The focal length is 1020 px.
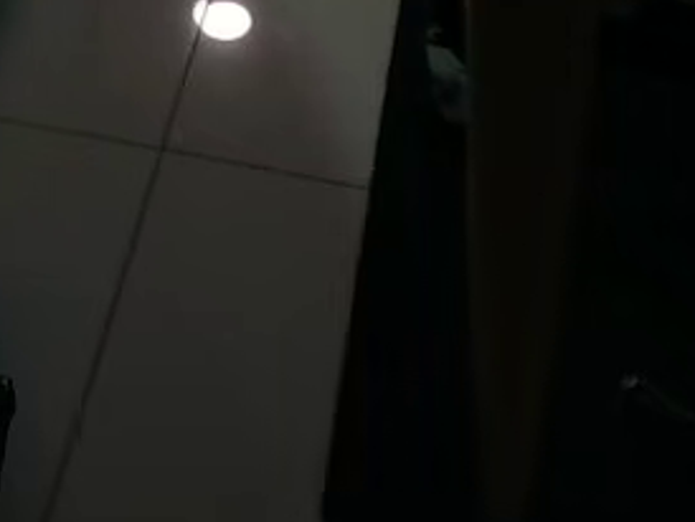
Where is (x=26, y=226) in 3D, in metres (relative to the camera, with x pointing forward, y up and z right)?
(0.817, 0.028, -0.264)

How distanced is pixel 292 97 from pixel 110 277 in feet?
0.762

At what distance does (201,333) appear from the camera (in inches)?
31.54

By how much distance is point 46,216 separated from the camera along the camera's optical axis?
0.823m

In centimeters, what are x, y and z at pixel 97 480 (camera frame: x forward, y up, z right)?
(72.6, -16.1, -18.3)

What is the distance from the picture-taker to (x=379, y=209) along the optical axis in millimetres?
873

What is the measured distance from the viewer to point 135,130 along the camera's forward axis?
873mm

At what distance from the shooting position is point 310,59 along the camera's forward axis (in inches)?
35.75

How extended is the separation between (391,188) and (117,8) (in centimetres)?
30.1

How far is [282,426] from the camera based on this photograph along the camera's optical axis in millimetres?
772

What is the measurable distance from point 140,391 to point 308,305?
0.153 m

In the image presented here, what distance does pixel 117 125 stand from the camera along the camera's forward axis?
2.857ft

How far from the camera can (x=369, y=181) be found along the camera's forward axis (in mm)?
886

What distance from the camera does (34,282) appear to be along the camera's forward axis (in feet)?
2.608

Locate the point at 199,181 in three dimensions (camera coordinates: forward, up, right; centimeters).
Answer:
(86.5, 6.8, -12.8)
